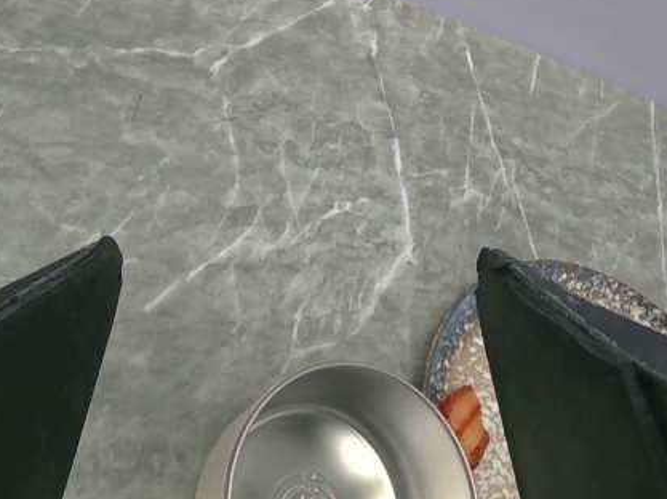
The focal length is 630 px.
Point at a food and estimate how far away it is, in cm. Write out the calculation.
Pixel: (463, 411)
Edges: (452, 392), (484, 451)
Size in the image = sqrt((484 - 452)^2 + (451 - 392)^2) = 67 px
Physical size: about 3.6 cm
Depth = focal length * physical size / size in the image = 630 * 3.6 / 67 = 33.9 cm
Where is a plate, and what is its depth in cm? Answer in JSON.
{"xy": [456, 363], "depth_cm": 37.2}
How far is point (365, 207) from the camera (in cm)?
42.3
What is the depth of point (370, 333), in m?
0.37
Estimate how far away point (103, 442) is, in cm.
28.6
